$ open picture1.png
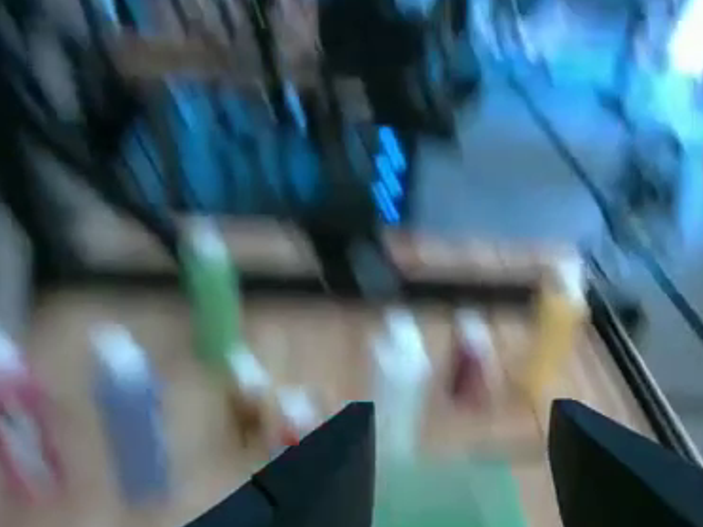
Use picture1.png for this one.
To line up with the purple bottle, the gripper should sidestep left.
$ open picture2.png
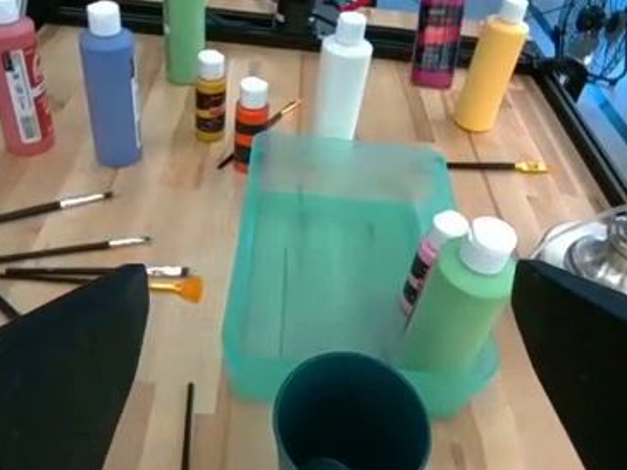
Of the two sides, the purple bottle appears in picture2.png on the left.
